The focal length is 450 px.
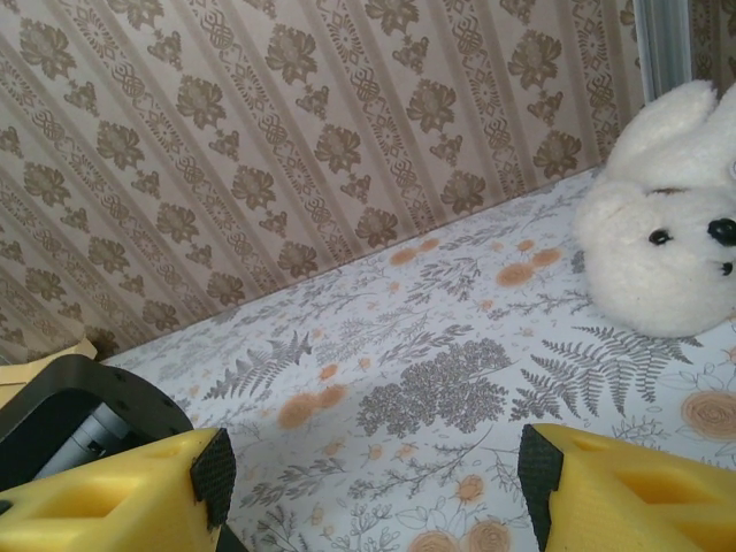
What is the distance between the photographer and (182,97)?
0.599 m

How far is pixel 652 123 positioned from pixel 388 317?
1.092 feet

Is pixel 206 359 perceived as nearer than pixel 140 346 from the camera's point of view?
Yes

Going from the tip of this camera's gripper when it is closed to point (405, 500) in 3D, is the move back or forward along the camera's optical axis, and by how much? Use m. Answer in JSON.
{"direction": "forward", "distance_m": 0.252}

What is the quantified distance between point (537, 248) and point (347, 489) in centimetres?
33.5

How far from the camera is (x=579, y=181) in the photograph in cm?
60.3

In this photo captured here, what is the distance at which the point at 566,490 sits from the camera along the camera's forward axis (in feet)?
0.243

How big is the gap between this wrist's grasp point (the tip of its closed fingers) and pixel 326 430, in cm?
36.8

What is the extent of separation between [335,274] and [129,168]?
339 millimetres

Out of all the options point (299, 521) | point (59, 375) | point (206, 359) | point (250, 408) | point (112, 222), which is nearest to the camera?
point (59, 375)

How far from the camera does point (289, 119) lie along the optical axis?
2.015 feet

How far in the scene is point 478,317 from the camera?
0.474 meters

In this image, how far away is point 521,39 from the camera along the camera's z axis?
56.1cm

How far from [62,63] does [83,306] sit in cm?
40.7

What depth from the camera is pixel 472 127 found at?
24.39 inches

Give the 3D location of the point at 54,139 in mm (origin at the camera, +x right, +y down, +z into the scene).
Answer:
(-450, -193, 631)

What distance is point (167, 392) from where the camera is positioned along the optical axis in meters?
0.623

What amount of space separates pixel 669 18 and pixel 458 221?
0.342m

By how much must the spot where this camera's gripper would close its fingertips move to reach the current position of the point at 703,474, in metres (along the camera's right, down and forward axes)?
(0.049, -0.005, -0.026)

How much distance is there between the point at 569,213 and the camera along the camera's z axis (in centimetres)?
55.3

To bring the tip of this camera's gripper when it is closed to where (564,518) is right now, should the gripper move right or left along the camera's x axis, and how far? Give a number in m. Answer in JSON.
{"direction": "right", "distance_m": 0.031}

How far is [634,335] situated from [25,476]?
1.347 feet

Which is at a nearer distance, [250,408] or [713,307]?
[713,307]

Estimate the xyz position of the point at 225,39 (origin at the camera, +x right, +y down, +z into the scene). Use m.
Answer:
(-0.183, -0.298, 0.561)

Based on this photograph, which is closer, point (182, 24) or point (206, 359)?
point (182, 24)

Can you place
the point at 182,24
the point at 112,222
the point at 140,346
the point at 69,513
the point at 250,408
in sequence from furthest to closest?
the point at 140,346 > the point at 112,222 > the point at 182,24 > the point at 250,408 > the point at 69,513

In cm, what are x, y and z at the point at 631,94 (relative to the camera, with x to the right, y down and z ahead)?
(35.0, -24.3, 59.6)
